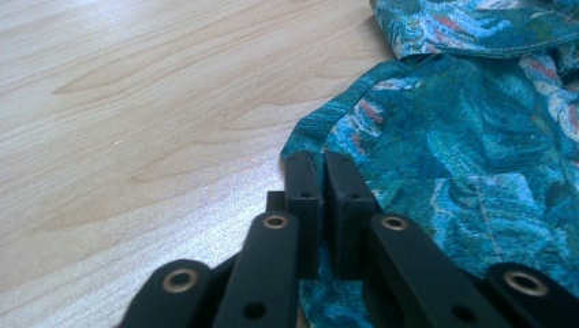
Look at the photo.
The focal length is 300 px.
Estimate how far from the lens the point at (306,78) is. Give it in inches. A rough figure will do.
It's about 6 in away.
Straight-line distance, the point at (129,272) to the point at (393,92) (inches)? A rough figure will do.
roughly 4 in
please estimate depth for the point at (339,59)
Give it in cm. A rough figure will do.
It's roughly 15 cm from the lens.
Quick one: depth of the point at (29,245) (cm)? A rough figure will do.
It's roughly 10 cm from the lens.
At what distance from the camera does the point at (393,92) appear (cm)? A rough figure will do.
It's 11 cm away.
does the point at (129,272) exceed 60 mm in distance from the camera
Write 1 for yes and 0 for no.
1
